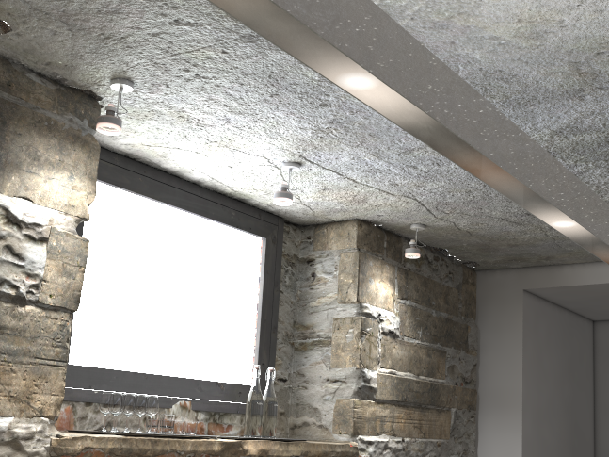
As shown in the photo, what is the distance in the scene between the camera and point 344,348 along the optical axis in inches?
157

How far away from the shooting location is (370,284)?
4068mm

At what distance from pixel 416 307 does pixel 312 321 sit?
0.65 meters

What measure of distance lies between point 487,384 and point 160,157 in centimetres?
258

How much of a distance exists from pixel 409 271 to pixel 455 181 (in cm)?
108

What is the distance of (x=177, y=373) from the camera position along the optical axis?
3.51m

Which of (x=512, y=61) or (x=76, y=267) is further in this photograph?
(x=76, y=267)

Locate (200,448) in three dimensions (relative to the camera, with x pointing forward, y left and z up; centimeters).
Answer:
(298, 37, -79)

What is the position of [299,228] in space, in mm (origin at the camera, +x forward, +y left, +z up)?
(4277, 23, -1)

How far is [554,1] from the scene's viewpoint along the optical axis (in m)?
2.01

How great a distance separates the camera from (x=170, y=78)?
261cm

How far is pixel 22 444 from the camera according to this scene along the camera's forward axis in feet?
8.00

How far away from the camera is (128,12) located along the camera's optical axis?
2.22m

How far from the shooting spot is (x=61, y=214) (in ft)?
8.70

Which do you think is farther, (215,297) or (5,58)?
(215,297)

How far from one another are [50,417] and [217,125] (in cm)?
113

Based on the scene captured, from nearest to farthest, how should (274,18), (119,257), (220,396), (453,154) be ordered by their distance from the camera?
(274,18), (453,154), (119,257), (220,396)

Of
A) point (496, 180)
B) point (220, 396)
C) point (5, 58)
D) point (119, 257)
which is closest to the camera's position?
point (496, 180)

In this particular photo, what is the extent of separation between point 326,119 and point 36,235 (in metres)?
1.00

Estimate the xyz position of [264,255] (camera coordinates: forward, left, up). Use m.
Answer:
(4.02, 0.19, -0.13)

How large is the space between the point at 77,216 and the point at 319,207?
1469 mm

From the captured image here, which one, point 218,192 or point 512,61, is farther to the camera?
point 218,192

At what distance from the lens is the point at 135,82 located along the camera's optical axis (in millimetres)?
2659
